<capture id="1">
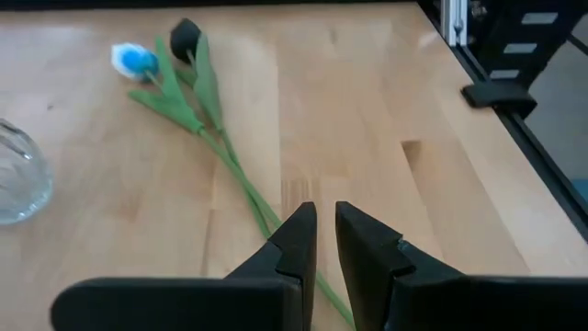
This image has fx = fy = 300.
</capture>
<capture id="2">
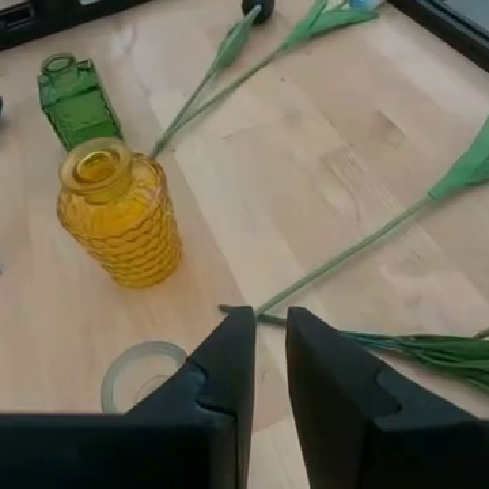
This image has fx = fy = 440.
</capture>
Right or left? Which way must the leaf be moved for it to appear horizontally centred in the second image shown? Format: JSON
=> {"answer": "left"}
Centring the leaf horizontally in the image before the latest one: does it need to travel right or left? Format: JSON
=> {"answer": "right"}
